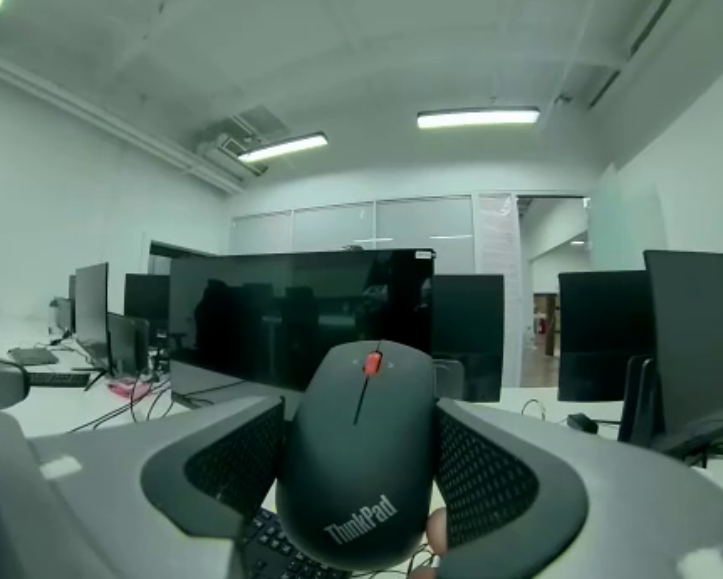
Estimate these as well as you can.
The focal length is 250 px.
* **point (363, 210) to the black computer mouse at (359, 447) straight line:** 10.3 feet
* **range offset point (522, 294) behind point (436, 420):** 7.9 feet
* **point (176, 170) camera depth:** 9.1 feet
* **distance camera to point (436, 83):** 7.7 feet
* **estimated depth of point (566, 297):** 1.9 feet
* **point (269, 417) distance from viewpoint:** 0.3 feet
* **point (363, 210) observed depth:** 10.0 feet
